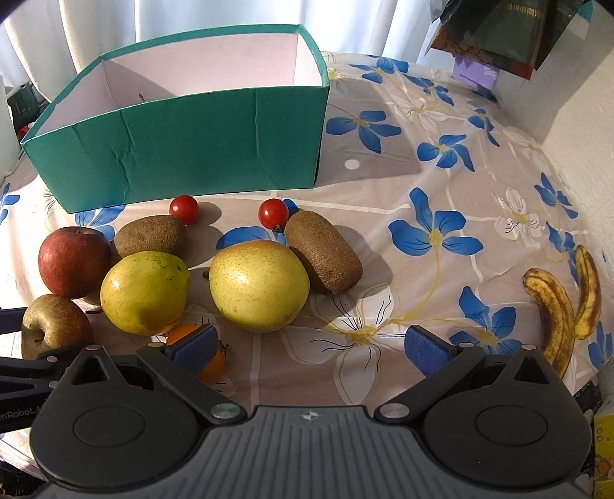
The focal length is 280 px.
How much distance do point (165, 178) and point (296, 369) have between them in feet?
0.64

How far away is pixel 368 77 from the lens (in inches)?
16.18

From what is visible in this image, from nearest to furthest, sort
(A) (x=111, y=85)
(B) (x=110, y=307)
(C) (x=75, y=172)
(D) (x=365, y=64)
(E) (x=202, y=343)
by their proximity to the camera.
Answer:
1. (E) (x=202, y=343)
2. (B) (x=110, y=307)
3. (C) (x=75, y=172)
4. (A) (x=111, y=85)
5. (D) (x=365, y=64)

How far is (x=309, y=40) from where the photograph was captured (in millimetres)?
245

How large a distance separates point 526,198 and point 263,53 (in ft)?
1.35

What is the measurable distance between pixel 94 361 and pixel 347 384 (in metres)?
0.16

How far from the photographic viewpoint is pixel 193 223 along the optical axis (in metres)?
0.24

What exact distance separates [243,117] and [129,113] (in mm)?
88

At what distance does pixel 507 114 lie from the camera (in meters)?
0.45

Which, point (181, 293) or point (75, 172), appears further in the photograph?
point (75, 172)

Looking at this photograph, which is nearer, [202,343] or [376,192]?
[202,343]

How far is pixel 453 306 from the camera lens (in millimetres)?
221

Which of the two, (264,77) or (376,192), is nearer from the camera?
(376,192)

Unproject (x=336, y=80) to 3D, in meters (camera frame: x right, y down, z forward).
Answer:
(0.041, -0.279, 0.387)

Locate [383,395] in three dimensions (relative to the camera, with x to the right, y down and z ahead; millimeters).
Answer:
(52, 97, 183)

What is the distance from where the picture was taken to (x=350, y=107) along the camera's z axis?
35.6cm

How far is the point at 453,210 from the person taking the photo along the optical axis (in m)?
0.28

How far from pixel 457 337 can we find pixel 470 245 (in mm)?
100

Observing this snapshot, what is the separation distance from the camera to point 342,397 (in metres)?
0.18

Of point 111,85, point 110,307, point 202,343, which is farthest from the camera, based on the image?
point 111,85

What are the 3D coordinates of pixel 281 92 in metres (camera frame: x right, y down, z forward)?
(-0.020, -0.115, 0.175)

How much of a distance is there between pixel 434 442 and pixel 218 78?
42.7 centimetres

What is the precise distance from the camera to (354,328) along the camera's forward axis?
0.21m
